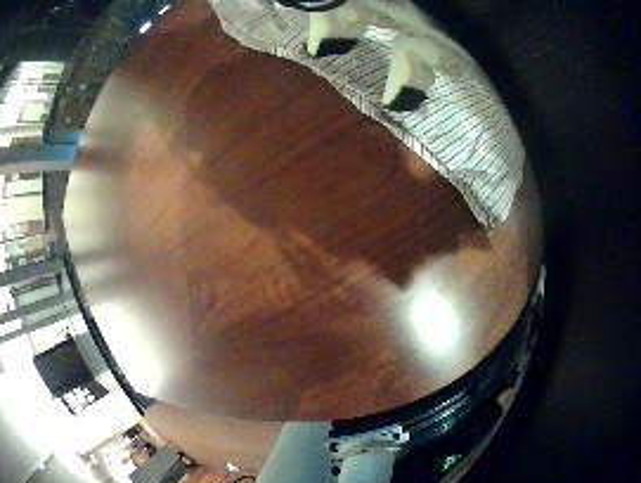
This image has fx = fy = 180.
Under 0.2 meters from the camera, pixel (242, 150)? Yep
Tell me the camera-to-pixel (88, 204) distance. 0.121 meters
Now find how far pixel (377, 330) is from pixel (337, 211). 0.081 meters
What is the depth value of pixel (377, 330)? 0.119 meters
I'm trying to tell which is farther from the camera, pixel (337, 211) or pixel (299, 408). Pixel (299, 408)
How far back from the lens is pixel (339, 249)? 0.114 meters
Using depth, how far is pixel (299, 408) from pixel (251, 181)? 0.205 meters
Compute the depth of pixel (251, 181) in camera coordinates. 0.111 meters
